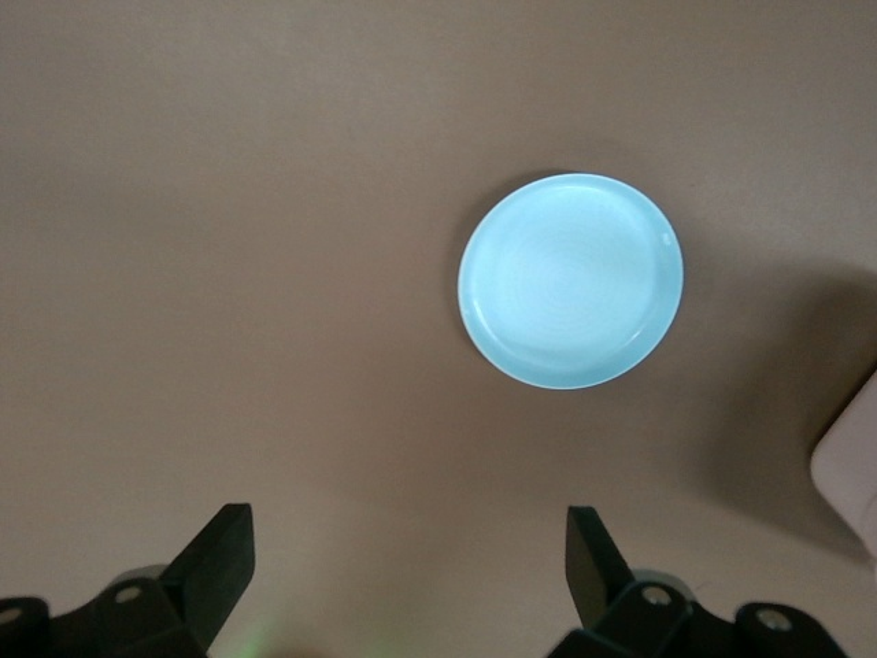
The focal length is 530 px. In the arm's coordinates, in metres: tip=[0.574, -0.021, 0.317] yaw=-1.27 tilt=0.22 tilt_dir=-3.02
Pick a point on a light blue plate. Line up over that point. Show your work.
Light blue plate: at (570, 288)
Going straight down, the gripper lands at: (445, 296)
Offset right in the picture ≈ 0.109 m
Offset up in the picture ≈ 0.007 m
Picture right, in the arm's axes = (cos(yaw), sin(yaw)) = (cos(-1.27), sin(-1.27)) = (0.296, -0.955)
Picture up, in the arm's axes = (-sin(yaw), cos(yaw)) = (0.955, 0.296)
Move = offset right × picture right + offset up × picture up = 0.109 × (0.296, -0.955) + 0.007 × (0.955, 0.296) = (0.039, -0.102) m
Target = tip + move = (0.574, -0.021) + (0.039, -0.102) = (0.613, -0.123) m
Length of the move = √(0.039² + (-0.102)²) = 0.109 m
Lined up before the move (within 0.02 m)? 0.109 ≥ 0.02, so no
